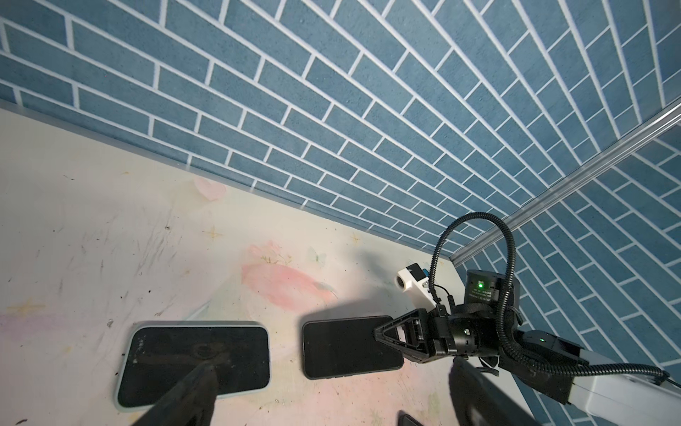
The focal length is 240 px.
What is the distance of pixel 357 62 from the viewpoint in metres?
0.373

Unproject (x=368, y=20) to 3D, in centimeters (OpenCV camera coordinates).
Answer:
(5.2, -28.0, 33.7)

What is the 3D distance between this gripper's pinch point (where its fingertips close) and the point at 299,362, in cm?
27.9

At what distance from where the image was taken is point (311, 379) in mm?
333

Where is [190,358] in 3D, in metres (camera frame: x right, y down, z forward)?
(-0.156, 0.129, 0.264)

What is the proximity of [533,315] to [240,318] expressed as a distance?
805 millimetres

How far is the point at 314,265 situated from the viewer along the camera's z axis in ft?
1.535

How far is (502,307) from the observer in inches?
12.38

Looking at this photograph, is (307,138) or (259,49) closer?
(259,49)

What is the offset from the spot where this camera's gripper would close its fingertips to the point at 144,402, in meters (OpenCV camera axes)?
(-0.175, 0.098, 0.130)

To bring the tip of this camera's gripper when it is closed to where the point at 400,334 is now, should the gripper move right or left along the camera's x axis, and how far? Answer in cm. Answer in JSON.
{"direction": "right", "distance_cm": 12.7}

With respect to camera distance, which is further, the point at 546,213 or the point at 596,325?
the point at 546,213

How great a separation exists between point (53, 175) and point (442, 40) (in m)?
0.570

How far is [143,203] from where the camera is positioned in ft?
1.141

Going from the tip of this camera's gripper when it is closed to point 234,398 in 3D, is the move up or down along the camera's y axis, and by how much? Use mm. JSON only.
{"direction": "down", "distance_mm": 127}

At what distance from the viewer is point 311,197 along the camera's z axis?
0.566 meters

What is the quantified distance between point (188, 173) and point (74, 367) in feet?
0.972

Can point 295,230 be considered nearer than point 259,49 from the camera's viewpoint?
No

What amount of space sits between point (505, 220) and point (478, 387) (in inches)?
34.87

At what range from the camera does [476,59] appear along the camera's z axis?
1.314ft

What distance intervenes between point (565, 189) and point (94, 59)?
1050mm

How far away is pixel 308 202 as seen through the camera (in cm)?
57.8

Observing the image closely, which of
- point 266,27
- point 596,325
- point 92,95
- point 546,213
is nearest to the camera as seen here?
point 266,27

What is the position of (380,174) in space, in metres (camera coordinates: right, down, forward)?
(0.112, -0.125, 0.550)

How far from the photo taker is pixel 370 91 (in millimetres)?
409

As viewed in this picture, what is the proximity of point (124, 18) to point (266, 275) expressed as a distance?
1.183 feet

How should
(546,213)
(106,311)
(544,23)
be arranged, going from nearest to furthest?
(106,311)
(544,23)
(546,213)
